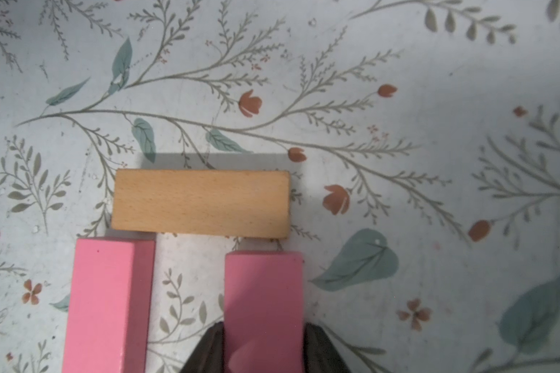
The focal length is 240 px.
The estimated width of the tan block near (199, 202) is 0.024 meters.
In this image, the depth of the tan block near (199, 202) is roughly 0.096 meters.
